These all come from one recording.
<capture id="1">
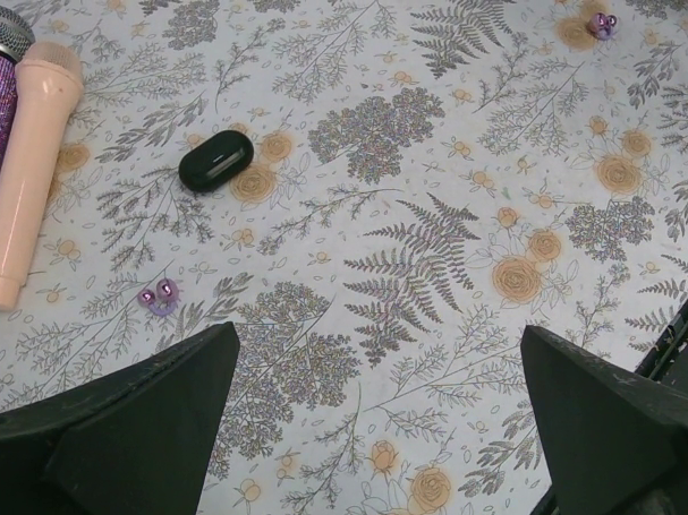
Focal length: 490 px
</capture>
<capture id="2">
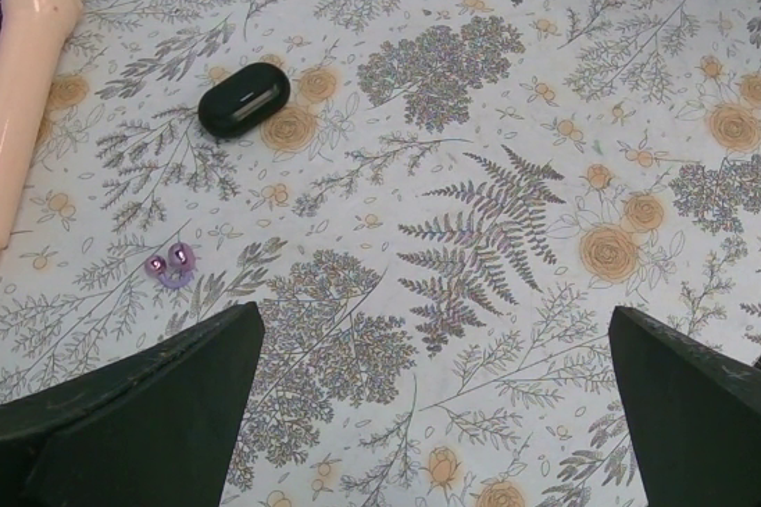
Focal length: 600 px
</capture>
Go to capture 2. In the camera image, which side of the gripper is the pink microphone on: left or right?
left
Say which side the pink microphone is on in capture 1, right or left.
left
